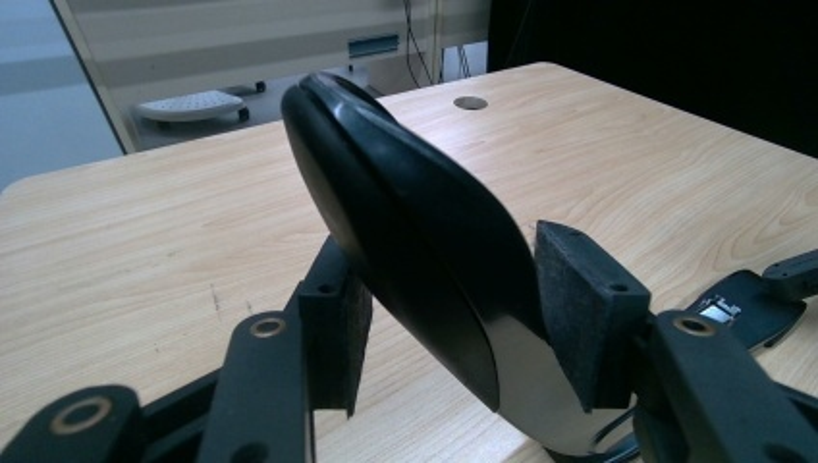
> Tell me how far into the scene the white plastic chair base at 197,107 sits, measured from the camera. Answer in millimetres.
1758
